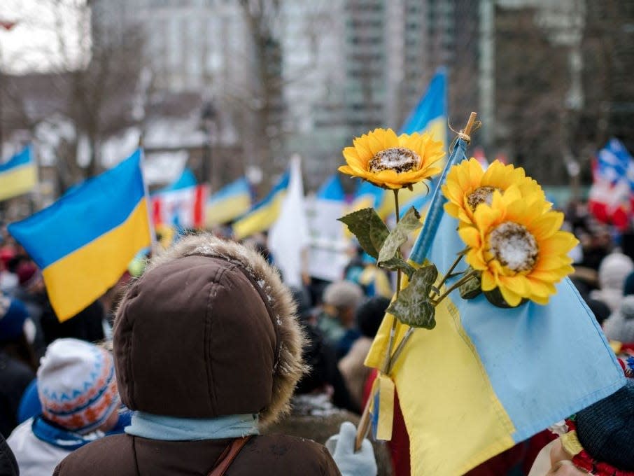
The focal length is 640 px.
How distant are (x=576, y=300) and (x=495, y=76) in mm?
42259

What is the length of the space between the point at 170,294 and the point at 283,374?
399mm

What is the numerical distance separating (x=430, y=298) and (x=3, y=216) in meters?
29.6

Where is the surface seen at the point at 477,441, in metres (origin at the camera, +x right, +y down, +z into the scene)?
(0.42, 0.54, 1.67)

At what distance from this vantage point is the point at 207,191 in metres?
11.8

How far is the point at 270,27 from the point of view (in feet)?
50.6

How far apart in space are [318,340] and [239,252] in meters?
1.66

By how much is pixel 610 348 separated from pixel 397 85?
31752mm

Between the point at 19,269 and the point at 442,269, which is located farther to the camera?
the point at 19,269

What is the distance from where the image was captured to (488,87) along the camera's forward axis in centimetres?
4381

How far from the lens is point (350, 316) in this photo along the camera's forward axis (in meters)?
5.40

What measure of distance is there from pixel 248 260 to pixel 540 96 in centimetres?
3304

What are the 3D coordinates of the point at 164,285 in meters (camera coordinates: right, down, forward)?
(-0.36, 0.11, 1.49)

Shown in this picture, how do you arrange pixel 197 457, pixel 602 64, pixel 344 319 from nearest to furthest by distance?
1. pixel 197 457
2. pixel 344 319
3. pixel 602 64

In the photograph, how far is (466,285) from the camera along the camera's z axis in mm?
1688

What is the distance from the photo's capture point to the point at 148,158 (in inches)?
1433

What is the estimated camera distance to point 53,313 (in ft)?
15.0

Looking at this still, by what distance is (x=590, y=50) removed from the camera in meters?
26.2

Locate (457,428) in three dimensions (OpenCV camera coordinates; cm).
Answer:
(38, 52, 173)

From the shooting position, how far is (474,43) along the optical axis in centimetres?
4306

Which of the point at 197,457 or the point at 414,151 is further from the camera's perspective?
the point at 414,151

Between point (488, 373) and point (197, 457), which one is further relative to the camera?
point (488, 373)

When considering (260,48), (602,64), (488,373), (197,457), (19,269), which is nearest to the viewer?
(197,457)
